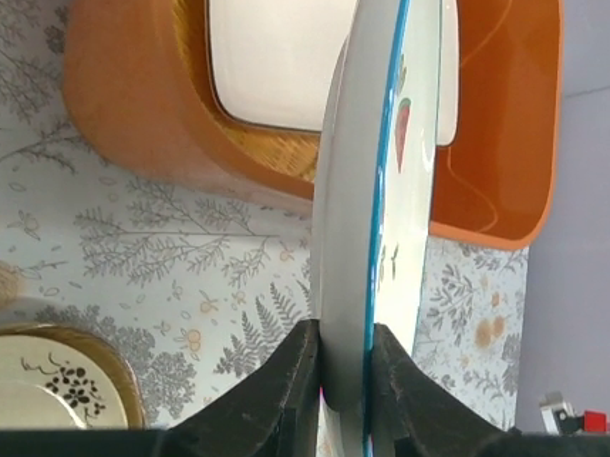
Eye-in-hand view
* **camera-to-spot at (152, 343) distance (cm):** 40.6
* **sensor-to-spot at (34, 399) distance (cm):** 32.1
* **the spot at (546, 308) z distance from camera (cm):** 81.0
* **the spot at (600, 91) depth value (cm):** 82.1
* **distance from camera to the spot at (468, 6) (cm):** 52.9
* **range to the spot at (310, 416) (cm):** 10.2
